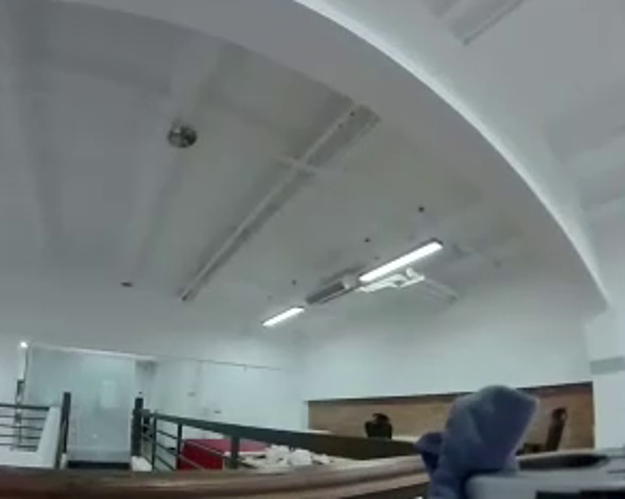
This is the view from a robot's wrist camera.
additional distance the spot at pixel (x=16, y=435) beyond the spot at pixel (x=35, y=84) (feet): 4.0
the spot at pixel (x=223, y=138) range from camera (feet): 11.1
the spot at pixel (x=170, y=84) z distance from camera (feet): 9.1
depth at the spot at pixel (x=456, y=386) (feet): 15.1
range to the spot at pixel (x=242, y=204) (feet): 14.2
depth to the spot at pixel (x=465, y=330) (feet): 15.8
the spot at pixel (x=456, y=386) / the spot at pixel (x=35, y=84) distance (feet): 20.5
